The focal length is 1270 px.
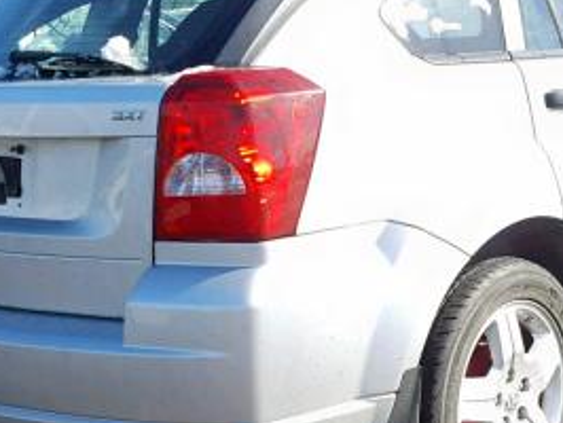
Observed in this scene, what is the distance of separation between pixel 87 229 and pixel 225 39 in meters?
0.55

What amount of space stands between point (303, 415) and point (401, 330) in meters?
0.31

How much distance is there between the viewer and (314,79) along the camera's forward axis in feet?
9.66

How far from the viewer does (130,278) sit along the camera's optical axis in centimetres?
295

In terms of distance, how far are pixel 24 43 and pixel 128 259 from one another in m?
0.85

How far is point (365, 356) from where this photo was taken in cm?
294

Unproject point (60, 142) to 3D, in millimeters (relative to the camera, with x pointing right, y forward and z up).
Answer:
(-520, 3061, 162)

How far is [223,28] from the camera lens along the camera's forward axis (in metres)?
3.05

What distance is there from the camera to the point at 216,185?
283 centimetres

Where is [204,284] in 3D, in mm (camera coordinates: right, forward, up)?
(-170, 2833, -163)

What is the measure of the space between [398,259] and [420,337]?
20 centimetres

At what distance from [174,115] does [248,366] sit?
58cm

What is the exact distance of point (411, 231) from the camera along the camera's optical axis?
3.02 metres

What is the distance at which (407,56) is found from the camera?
3.14m

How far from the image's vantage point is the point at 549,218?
3378mm

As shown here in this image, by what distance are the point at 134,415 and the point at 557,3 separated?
5.61 feet

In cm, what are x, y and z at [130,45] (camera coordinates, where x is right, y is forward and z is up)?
(-37, 318, 41)

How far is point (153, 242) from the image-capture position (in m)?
2.91

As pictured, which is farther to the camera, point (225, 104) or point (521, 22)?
point (521, 22)

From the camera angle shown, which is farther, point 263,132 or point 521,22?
point 521,22
